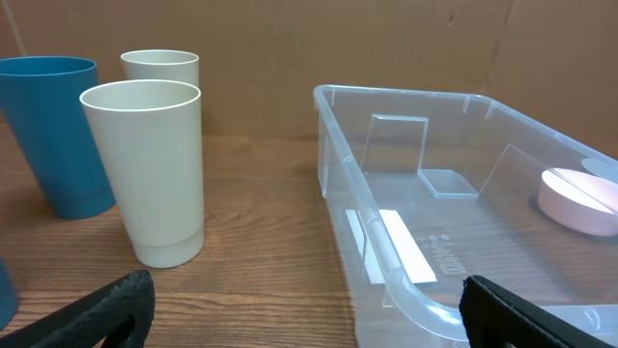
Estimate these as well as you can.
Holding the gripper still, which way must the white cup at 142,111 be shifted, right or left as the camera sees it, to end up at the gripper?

Right

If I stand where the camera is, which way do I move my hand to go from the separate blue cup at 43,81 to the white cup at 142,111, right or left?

Right

